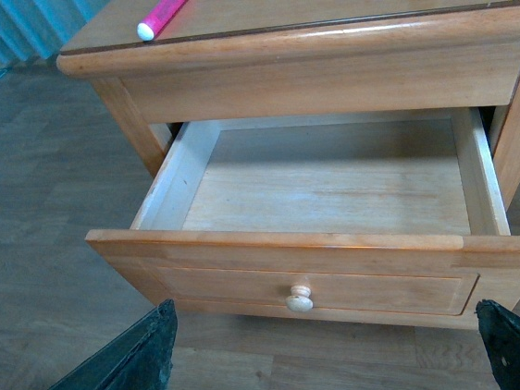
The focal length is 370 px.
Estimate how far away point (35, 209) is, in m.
1.023
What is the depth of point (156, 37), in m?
0.336
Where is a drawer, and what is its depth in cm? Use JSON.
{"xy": [271, 241], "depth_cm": 28.2}
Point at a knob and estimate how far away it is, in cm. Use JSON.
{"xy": [300, 298], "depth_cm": 31.9}
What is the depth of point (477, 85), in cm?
32.1
